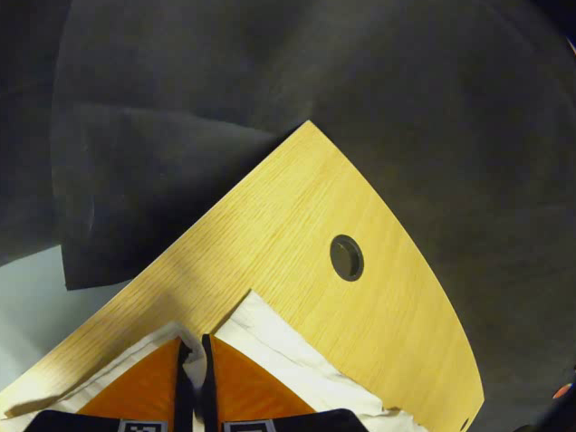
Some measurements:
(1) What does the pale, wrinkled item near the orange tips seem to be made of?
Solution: Fabric
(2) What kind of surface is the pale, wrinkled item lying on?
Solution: It is lying on a light wood-grain tabletop with a round hole in it.
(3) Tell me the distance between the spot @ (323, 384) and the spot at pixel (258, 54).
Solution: 16.2 inches
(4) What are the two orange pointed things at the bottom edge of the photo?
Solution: The gripper's fingers
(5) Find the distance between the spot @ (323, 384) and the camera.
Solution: 10.1 inches
